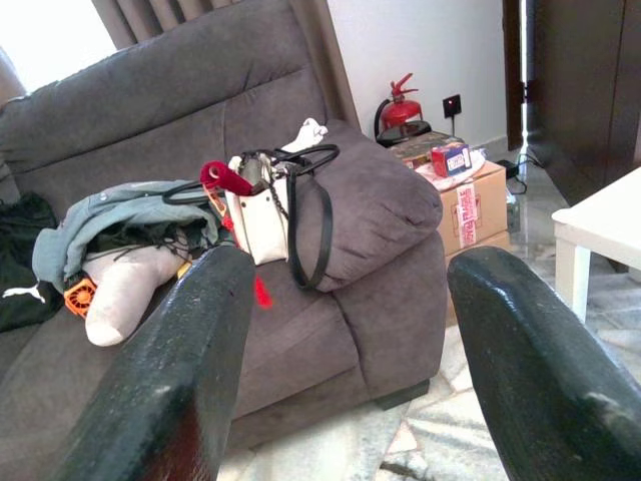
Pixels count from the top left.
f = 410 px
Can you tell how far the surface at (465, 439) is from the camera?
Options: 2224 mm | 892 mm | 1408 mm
892 mm
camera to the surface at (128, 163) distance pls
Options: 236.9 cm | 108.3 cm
108.3 cm
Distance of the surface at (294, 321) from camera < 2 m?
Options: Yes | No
Yes
